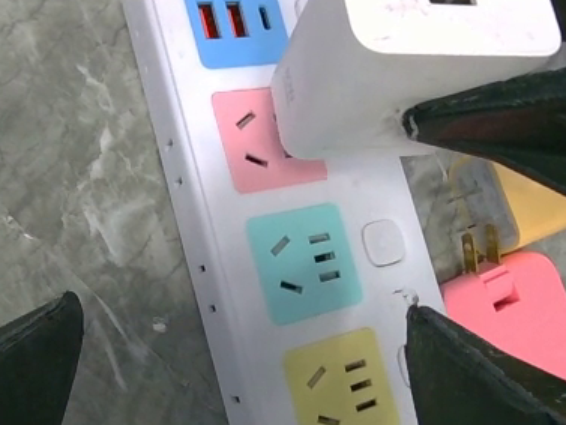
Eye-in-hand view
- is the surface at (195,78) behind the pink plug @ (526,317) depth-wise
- Nope.
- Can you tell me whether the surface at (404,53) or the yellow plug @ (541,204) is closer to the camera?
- The surface at (404,53).
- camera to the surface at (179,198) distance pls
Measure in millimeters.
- 192mm.
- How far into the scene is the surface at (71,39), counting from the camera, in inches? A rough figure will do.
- 8in.
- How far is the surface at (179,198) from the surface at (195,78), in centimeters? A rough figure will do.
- 4cm.
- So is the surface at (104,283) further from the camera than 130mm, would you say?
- Yep.
